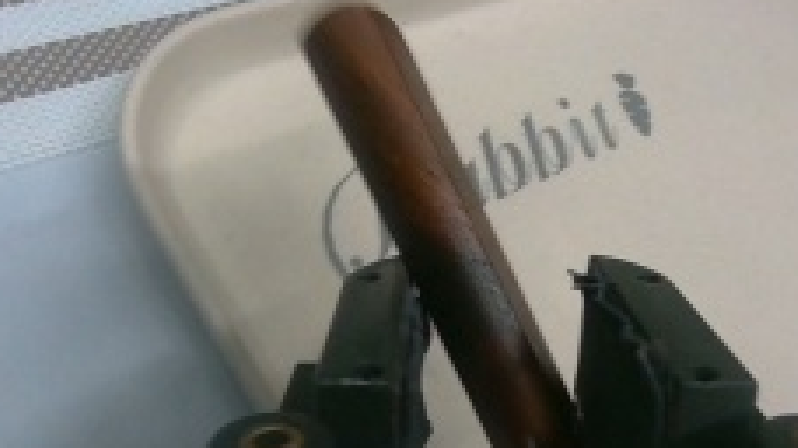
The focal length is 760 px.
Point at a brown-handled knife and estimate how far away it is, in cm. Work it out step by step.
Pixel: (372, 78)
Opposite edges: (464, 383), (543, 346)
Size in the image = √((543 - 464)² + (383 - 346)²) = 87 px
True size ≈ 1.1 cm
Distance from the camera = focal length × true size / size in the image = 760 × 1.1 / 87 = 9.6 cm
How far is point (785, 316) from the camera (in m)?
0.182
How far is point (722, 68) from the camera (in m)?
0.214
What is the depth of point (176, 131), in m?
0.147
